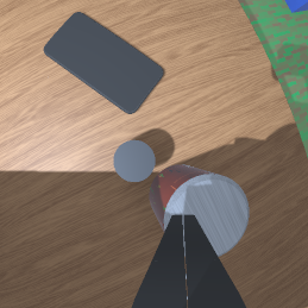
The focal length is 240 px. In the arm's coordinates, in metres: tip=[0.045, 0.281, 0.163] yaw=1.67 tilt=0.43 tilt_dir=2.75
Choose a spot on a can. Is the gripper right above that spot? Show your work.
Can: pixel (202, 201)
Where the gripper would land: (147, 176)
Error right in the picture ≈ 0.031 m
Error up in the picture ≈ -0.007 m
Picture right, in the arm's axes = (cos(yaw), sin(yaw)) = (cos(1.67), sin(1.67)) = (-0.099, 0.995)
Picture up, in the arm's axes = (-sin(yaw), cos(yaw)) = (-0.995, -0.099)
Move = error right * picture right + error up * picture up = 0.031 * (-0.099, 0.995) + (-0.007) * (-0.995, -0.099) = (0.004, 0.032) m
Goal = tip + move = (0.045, 0.281) + (0.004, 0.032) = (0.049, 0.313) m
Distance to move = sqrt(0.004^2 + 0.032^2) = 0.032 m
Lined up (within 0.02 m)? 0.032 >= 0.02, so no
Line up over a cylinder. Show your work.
Cylinder: pixel (133, 161)
Where the gripper would land: (147, 176)
Error right in the picture ≈ -0.018 m
Error up in the picture ≈ 0.021 m
Picture right, in the arm's axes = (cos(yaw), sin(yaw)) = (cos(1.67), sin(1.67)) = (-0.099, 0.995)
Picture up, in the arm's axes = (-sin(yaw), cos(yaw)) = (-0.995, -0.099)
Move = error right * picture right + error up * picture up = -0.018 * (-0.099, 0.995) + 0.021 * (-0.995, -0.099) = (-0.019, -0.020) m
Goal = tip + move = (0.045, 0.281) + (-0.019, -0.020) = (0.026, 0.261) m
Distance to move = sqrt((-0.019)^2 + (-0.020)^2) = 0.028 m
Already lined up (within 0.02 m)? 0.028 >= 0.02, so no
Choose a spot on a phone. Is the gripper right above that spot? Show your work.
Phone: pixel (103, 62)
Where the gripper would land: (147, 176)
Error right in the picture ≈ -0.053 m
Error up in the picture ≈ 0.133 m
Picture right, in the arm's axes = (cos(yaw), sin(yaw)) = (cos(1.67), sin(1.67)) = (-0.099, 0.995)
Picture up, in the arm's axes = (-sin(yaw), cos(yaw)) = (-0.995, -0.099)
Move = error right * picture right + error up * picture up = -0.053 * (-0.099, 0.995) + 0.133 * (-0.995, -0.099) = (-0.127, -0.066) m
Goal = tip + move = (0.045, 0.281) + (-0.127, -0.066) = (-0.082, 0.215) m
Distance to move = sqrt((-0.127)^2 + (-0.066)^2) = 0.143 m
Lined up (within 0.02 m)? 0.143 >= 0.02, so no
